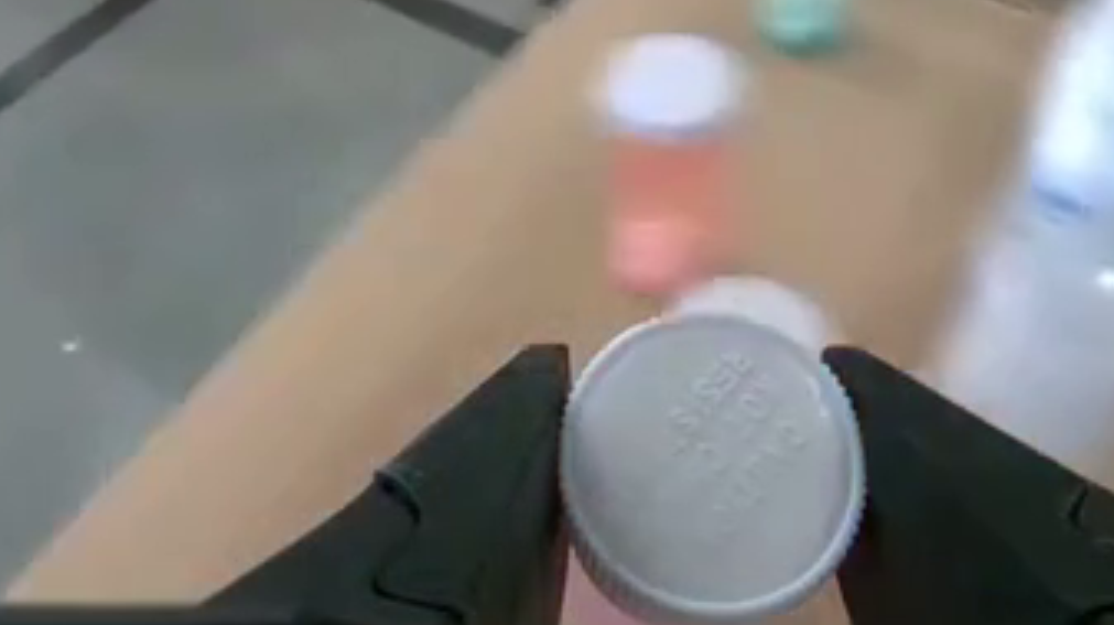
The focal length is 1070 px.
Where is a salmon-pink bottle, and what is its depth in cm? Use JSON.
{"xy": [669, 87], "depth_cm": 21.3}
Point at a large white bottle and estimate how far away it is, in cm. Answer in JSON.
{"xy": [1082, 338], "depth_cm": 17.7}
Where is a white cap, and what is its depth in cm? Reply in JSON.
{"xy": [715, 454], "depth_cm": 9.2}
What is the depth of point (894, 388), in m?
0.093
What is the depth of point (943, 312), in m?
0.245
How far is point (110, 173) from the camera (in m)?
1.591
